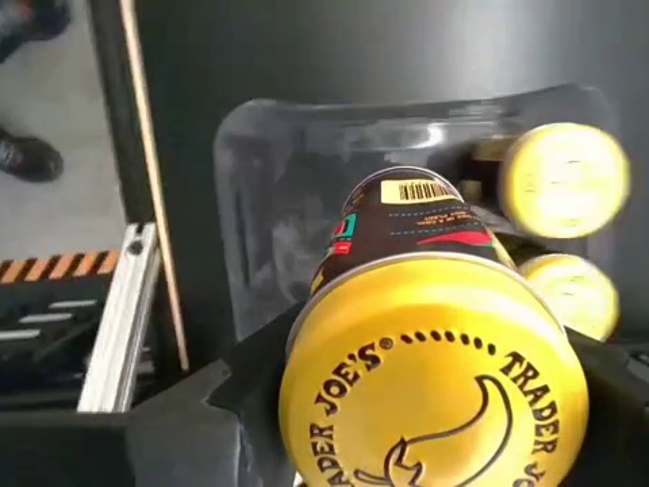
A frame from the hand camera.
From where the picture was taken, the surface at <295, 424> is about 6.9 centimetres away.
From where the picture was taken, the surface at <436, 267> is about 6.7 centimetres away.
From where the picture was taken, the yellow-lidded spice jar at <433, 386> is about 6.3 centimetres away.
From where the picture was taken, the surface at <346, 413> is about 6.6 centimetres away.
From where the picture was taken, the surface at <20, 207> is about 111.3 centimetres away.
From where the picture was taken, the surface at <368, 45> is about 27.8 centimetres away.
